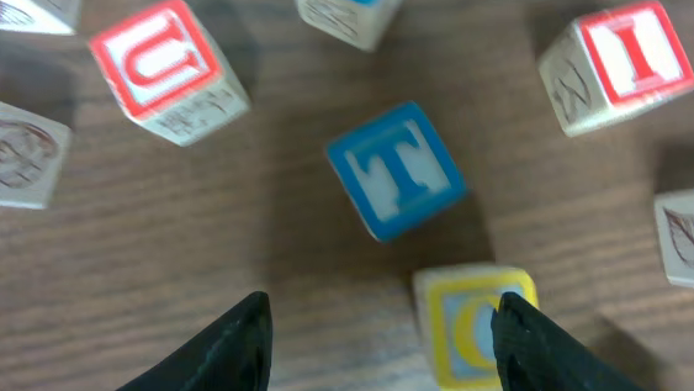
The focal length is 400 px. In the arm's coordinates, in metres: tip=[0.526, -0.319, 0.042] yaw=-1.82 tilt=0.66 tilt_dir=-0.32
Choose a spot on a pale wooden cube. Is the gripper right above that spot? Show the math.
Pale wooden cube: pixel (25, 138)
Going straight down, the gripper lands at: (371, 299)
Offset right in the image ≈ -0.108 m
Offset up in the image ≈ 0.049 m
Image right, in the arm's axes = (cos(yaw), sin(yaw)) = (cos(-1.82), sin(-1.82)) = (-0.247, -0.969)
Image up, in the arm's axes = (-sin(yaw), cos(yaw)) = (0.969, -0.247)
Move = offset right * image right + offset up * image up = -0.108 * (-0.247, -0.969) + 0.049 * (0.969, -0.247) = (0.074, 0.093) m
New position = tip + move = (0.526, -0.319) + (0.074, 0.093) = (0.600, -0.226) m
Distance to move = sqrt(0.074^2 + 0.093^2) = 0.119 m
Lined up (within 0.02 m)? 0.119 >= 0.02, so no
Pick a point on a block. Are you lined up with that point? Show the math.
Block: pixel (181, 95)
Going straight down, the gripper lands at: (371, 299)
Offset right in the image ≈ -0.056 m
Offset up in the image ≈ 0.058 m
Image right, in the arm's axes = (cos(yaw), sin(yaw)) = (cos(-1.82), sin(-1.82)) = (-0.247, -0.969)
Image up, in the arm's axes = (-sin(yaw), cos(yaw)) = (0.969, -0.247)
Move = offset right * image right + offset up * image up = -0.056 * (-0.247, -0.969) + 0.058 * (0.969, -0.247) = (0.070, 0.040) m
New position = tip + move = (0.526, -0.319) + (0.070, 0.040) = (0.596, -0.279) m
Distance to move = sqrt(0.070^2 + 0.040^2) = 0.081 m
Lined up (within 0.02 m)? 0.081 >= 0.02, so no
